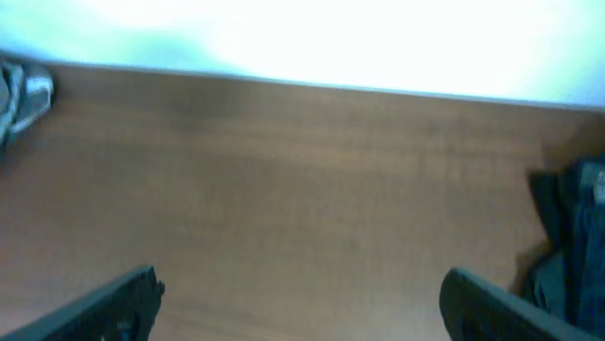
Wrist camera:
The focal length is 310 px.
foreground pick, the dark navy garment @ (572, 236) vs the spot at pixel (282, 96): the dark navy garment @ (572, 236)
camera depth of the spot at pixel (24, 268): 0.447 m
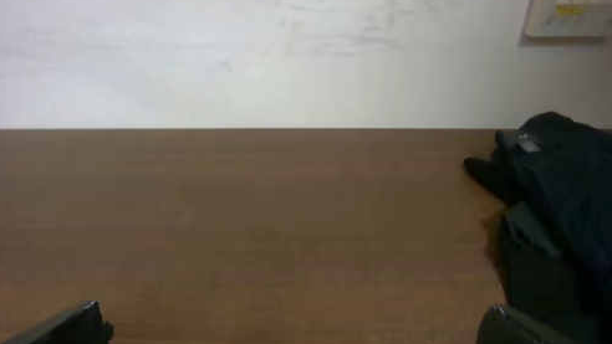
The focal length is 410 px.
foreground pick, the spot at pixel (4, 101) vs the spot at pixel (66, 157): the spot at pixel (66, 157)
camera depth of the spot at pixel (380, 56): 0.586 m
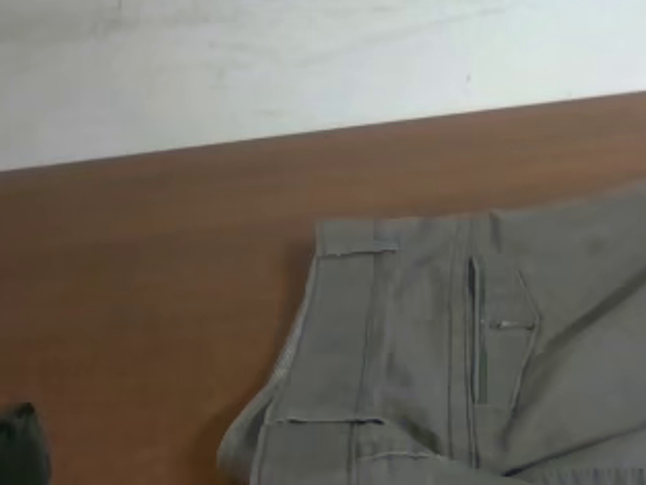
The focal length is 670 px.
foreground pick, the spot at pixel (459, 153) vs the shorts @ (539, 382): the shorts @ (539, 382)
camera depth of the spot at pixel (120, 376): 0.379 m
